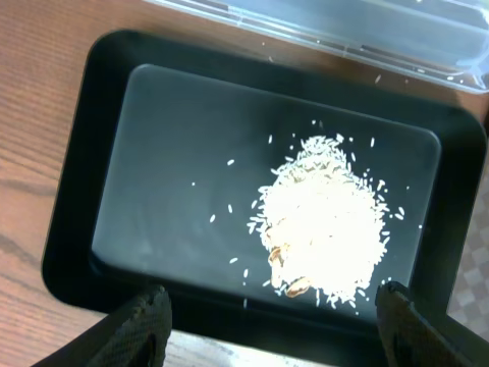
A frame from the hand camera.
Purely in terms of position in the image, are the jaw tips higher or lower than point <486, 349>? Higher.
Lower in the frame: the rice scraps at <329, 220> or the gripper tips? The gripper tips.
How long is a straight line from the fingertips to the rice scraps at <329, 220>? Roughly 165 millimetres.
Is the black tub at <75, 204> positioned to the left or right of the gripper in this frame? Left.
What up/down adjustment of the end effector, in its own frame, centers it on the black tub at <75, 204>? 42 millimetres down.
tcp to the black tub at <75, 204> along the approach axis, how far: Roughly 130 millimetres.
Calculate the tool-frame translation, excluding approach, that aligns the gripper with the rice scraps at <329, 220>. 46 millimetres to the right, 64 millimetres down.
